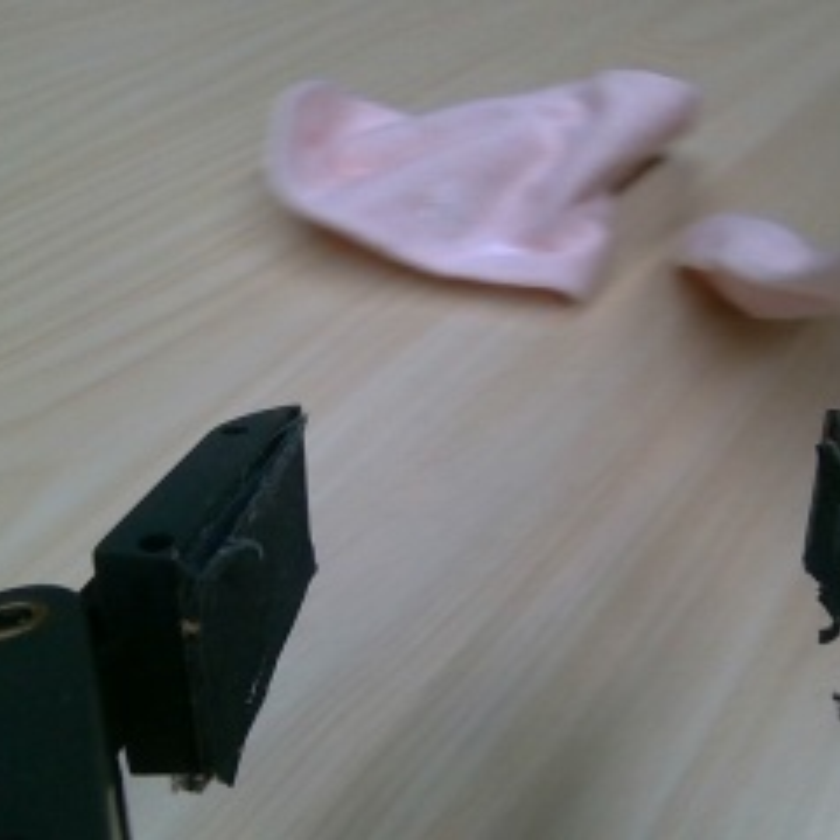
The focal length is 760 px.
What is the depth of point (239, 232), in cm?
20.9
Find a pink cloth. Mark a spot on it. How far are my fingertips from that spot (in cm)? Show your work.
Where the fingertips would meet: at (562, 463), depth ≈ 11.2 cm
Pink cloth: at (463, 187), depth ≈ 20.2 cm
Ahead = object depth - fingertip depth = 20.2 - 11.2 = 9.0 cm
Right of the fingertips ≈ -1.8 cm
Down from the fingertips ≈ -6.8 cm
Straight-line distance = √(ahead² + right² + down²) = √(9.0² + (-1.8)² + (-6.8)²) = 11.4 cm
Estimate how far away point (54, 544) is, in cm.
14.2
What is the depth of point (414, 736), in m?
0.126
